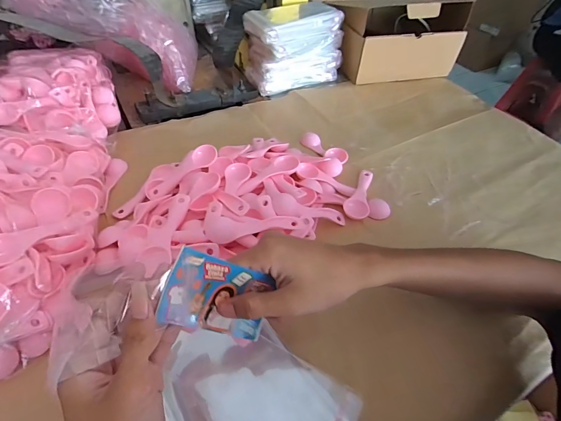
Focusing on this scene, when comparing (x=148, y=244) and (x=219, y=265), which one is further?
(x=148, y=244)

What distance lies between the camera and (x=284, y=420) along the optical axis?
26.8 cm

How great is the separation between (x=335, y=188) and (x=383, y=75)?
44.0 centimetres

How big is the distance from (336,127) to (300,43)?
0.20 m

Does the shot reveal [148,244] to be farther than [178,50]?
No

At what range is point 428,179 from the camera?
520mm

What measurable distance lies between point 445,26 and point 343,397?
78.0 centimetres

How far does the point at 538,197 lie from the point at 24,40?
3.676ft

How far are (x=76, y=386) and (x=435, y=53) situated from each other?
84.3cm

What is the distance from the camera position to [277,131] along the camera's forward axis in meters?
0.60

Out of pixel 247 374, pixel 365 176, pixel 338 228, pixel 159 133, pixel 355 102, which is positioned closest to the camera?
pixel 247 374

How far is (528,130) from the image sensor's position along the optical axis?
2.177ft

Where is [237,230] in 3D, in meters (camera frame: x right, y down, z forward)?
(-0.050, 0.023, 0.370)

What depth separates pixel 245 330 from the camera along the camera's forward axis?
0.910ft

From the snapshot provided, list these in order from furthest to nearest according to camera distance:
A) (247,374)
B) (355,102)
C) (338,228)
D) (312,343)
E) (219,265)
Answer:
(355,102)
(338,228)
(312,343)
(247,374)
(219,265)

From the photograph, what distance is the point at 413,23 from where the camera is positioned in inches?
30.25

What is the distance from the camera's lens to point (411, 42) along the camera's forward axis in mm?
695

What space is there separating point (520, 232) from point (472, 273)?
0.21 metres

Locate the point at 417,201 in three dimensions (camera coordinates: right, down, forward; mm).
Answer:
(210, -14, 487)

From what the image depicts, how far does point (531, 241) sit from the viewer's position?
46.8 centimetres

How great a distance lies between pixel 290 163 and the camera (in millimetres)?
448

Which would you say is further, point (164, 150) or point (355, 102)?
point (355, 102)

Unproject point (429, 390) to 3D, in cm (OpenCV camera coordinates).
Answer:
(16.4, 19.9, 35.2)
